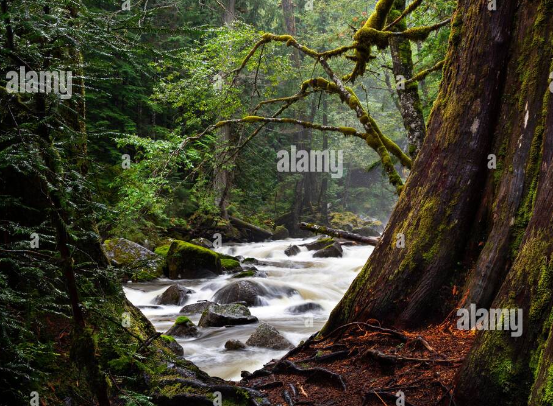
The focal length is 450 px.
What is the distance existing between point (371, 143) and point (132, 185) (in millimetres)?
4013

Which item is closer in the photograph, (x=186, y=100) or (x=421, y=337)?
(x=421, y=337)

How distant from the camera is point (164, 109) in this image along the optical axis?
1881cm

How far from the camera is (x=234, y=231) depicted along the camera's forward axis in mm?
20634

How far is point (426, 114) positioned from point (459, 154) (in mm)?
6763

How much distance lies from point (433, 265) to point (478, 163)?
1071 millimetres

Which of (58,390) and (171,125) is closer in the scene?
(58,390)

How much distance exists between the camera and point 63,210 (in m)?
2.31

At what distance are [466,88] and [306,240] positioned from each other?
19165 millimetres

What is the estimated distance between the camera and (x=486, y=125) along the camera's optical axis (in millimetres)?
4056

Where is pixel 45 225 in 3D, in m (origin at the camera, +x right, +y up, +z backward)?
(-1.39, -0.13, -2.84)

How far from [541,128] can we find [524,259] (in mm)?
1261

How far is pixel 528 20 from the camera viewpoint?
12.4 ft

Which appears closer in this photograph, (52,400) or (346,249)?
(52,400)

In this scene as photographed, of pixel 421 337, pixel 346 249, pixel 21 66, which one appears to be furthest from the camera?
pixel 346 249

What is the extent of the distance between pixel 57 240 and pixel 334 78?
6235 mm

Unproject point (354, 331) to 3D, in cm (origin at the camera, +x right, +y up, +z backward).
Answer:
(81, -133, -464)

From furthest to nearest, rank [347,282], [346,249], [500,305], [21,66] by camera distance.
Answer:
[346,249]
[347,282]
[500,305]
[21,66]

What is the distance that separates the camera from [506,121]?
396cm

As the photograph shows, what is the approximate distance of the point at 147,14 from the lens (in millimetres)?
3329

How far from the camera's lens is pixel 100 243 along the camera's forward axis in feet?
13.1

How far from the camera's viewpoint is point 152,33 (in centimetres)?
286

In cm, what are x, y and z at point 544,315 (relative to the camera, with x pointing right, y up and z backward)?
(176, -74, -285)
